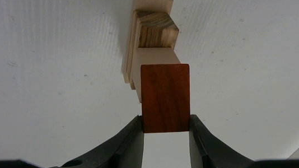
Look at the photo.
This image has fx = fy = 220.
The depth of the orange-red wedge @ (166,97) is 13.5 centimeters.
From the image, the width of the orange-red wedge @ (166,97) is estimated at 2.9 centimeters.
